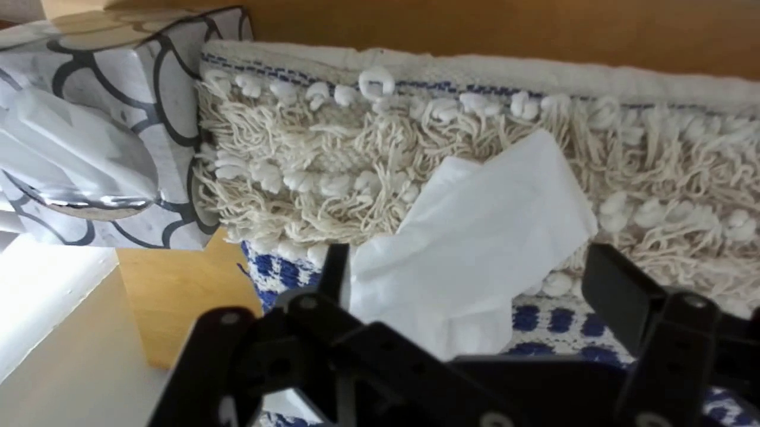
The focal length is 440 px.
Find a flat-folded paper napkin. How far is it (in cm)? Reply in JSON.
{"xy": [500, 220], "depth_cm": 20.9}
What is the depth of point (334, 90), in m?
0.23
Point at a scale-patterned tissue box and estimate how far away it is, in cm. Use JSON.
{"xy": [111, 58], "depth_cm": 19.5}
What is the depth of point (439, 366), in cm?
8.4
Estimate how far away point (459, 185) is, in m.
0.21
